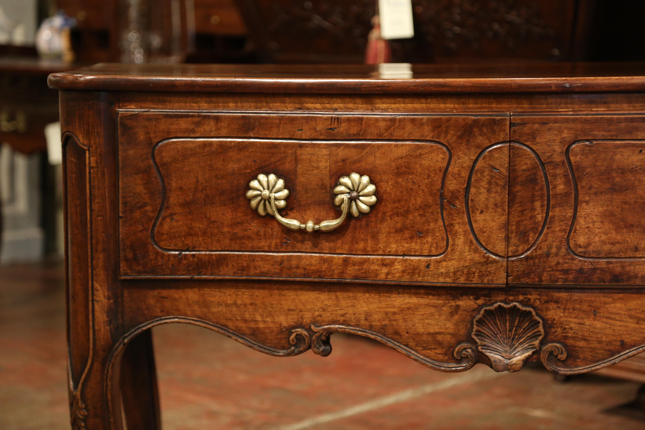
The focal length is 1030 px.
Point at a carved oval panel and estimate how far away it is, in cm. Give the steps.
Position in the image: (526, 200)
Edges: (524, 255), (527, 145)
Apparent size = sqrt((527 - 524)**2 + (255 - 145)**2) = 110 px
Real size ~ 11.9 cm
Depth = focal length * real size / apparent size = 1030 * 11.9 / 110 = 111.4 cm
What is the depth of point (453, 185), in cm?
111.7
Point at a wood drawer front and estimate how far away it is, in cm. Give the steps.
Position in the image: (311, 163)
Edges: (121, 192), (505, 198)
Apparent size = sqrt((505 - 121)**2 + (198 - 192)**2) = 384 px
Real size ~ 42.7 cm
Depth = focal length * real size / apparent size = 1030 * 42.7 / 384 = 114.5 cm
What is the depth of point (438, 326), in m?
1.16
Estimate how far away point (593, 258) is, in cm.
111.5
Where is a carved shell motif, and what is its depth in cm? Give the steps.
Position in the image: (507, 334)
Edges: (473, 326), (540, 342)
Apparent size = sqrt((540 - 473)**2 + (342 - 326)**2) = 69 px
Real size ~ 7.7 cm
Depth = focal length * real size / apparent size = 1030 * 7.7 / 69 = 114.9 cm
